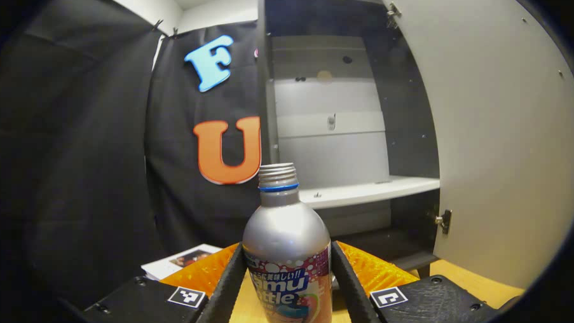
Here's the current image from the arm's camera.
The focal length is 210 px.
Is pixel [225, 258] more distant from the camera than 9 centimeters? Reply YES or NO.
YES
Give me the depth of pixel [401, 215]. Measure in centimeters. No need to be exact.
50 centimeters
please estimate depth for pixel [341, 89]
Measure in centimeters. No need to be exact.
61 centimeters
